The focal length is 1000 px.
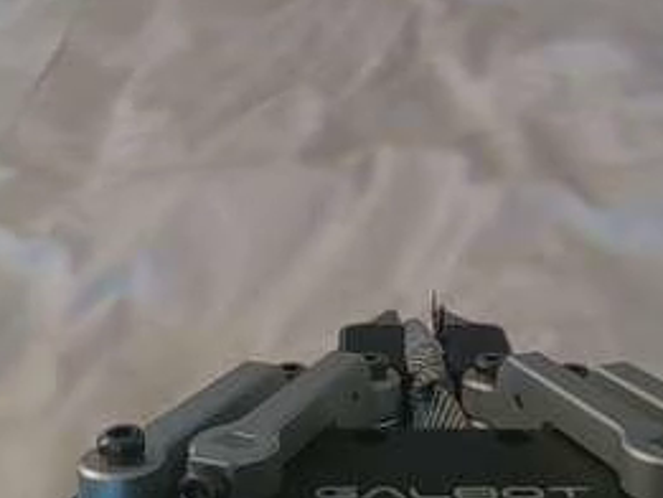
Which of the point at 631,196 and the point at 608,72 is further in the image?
the point at 608,72

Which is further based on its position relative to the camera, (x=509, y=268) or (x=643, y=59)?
(x=643, y=59)

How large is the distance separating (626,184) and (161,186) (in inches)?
11.94

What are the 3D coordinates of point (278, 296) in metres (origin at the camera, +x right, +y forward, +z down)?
(-0.031, 0.594, 0.026)

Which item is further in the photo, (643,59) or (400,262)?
(643,59)

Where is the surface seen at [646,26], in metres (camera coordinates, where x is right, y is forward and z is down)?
(0.252, 0.770, -0.177)

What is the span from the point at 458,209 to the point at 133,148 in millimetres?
293

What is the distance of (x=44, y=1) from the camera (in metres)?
1.210

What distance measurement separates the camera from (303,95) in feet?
2.669

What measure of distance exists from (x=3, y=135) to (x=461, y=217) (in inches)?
16.78

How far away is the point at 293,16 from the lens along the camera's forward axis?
1.035 metres

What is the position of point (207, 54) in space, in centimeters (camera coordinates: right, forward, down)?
(-12.2, 96.7, -19.1)

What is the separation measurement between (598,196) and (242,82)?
15.49 inches

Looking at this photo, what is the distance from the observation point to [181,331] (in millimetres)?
589

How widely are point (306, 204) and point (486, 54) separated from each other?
0.921 feet

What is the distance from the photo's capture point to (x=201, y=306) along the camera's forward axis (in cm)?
60.1

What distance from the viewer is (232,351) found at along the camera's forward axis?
1.874 ft

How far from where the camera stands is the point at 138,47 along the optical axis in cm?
101.8

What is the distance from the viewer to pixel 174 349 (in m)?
0.576

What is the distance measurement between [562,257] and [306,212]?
17.1cm

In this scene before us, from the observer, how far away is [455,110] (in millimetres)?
752
